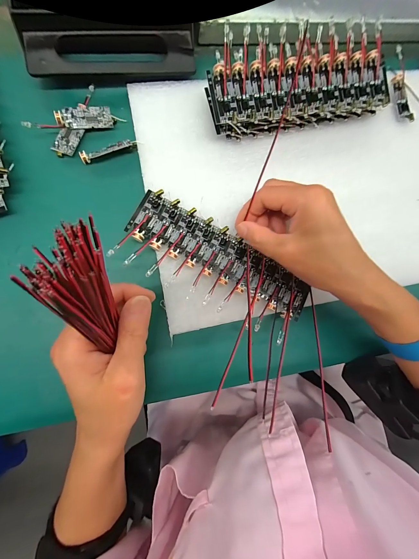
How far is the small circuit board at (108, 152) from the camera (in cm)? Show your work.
Edges: (80, 157), (140, 143)
True span ≈ 5.3 cm
Span in the image = sqrt((140 - 80)^2 + (157 - 143)^2) = 62 px
Focal length ≈ 250 px
Distance from the camera = focal length * true span / span in the image = 250 * 5.3 / 62 = 21.4 cm
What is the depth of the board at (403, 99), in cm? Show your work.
Edges: (397, 73), (409, 121)
True span ≈ 5.0 cm
Span in the image = sqrt((409 - 397)^2 + (121 - 73)^2) = 49 px
Distance from the camera = focal length * true span / span in the image = 250 * 5.0 / 49 = 25.5 cm
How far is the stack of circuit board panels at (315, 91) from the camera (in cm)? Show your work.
Edges: (205, 89), (385, 68)
True span ≈ 15.9 cm
Span in the image = sqrt((385 - 205)^2 + (89 - 68)^2) = 181 px
Distance from the camera = focal length * true span / span in the image = 250 * 15.9 / 181 = 22.0 cm
